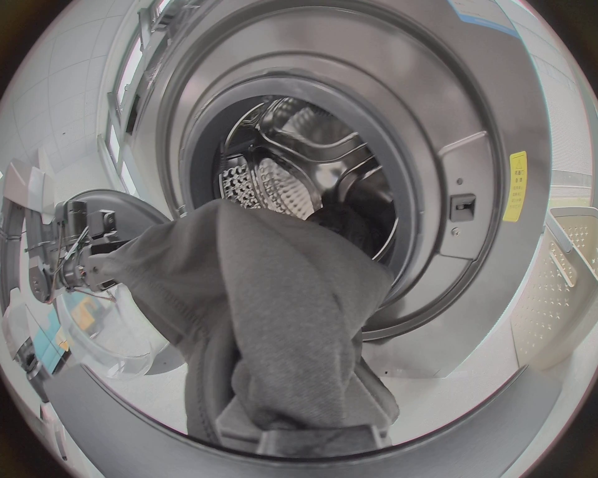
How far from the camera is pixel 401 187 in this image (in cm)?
11.0

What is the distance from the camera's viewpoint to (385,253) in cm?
21.4

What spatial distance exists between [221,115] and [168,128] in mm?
115

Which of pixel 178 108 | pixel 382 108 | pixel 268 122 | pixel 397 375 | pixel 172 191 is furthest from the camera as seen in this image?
pixel 268 122

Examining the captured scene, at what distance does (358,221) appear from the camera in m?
0.356

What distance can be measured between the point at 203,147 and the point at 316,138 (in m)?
0.288

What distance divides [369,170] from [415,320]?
33.1cm

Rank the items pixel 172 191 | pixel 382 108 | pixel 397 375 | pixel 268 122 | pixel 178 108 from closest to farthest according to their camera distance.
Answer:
pixel 382 108 < pixel 178 108 < pixel 172 191 < pixel 397 375 < pixel 268 122

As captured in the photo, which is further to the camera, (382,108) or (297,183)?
(297,183)

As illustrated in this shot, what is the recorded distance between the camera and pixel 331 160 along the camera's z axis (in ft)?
1.236

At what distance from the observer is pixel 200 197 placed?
0.757ft

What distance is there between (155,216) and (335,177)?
0.405m

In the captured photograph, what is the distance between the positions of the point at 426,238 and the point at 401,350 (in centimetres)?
22.9

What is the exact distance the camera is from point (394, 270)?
0.151m

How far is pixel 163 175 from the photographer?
225 mm

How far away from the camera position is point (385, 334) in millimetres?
210

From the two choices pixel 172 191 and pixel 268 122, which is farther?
pixel 268 122

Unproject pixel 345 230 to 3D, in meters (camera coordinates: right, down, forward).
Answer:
(0.101, -0.018, 0.355)

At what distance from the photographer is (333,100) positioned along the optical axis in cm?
9.3

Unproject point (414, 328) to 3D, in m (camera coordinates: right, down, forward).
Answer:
(0.159, 0.124, 0.178)

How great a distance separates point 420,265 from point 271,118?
48.5 cm

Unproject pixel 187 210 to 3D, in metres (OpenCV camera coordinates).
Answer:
(-0.194, -0.049, 0.242)
